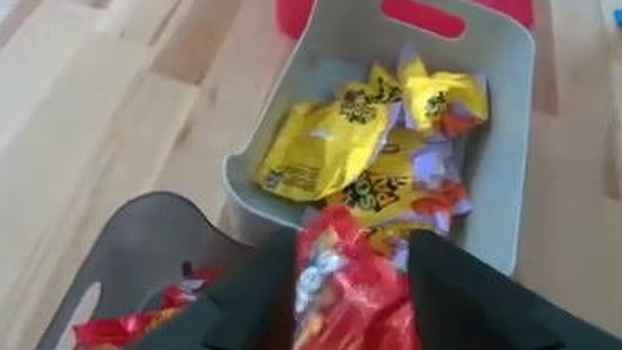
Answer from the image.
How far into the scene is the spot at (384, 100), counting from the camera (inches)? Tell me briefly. Somewhere near 13.1 inches.
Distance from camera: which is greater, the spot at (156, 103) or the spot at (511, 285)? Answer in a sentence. The spot at (156, 103) is the farther one.
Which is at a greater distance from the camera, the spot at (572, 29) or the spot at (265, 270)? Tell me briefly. The spot at (572, 29), I'd say.
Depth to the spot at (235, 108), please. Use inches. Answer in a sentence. Its depth is about 13.8 inches.
